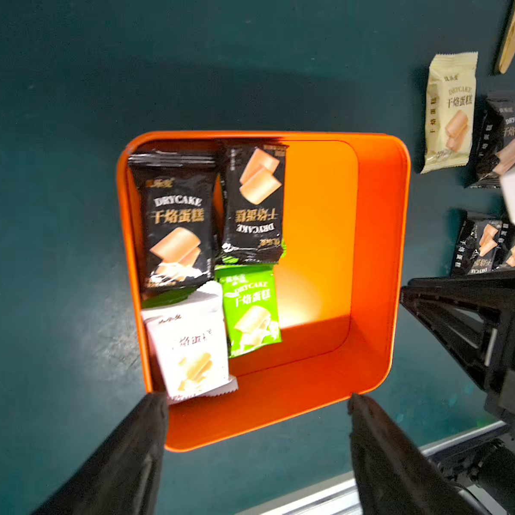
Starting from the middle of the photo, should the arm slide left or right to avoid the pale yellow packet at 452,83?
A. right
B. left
B
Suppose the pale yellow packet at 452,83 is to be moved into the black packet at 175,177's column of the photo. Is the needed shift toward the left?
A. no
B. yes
B
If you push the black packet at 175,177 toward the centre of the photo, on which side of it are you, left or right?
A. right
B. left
B
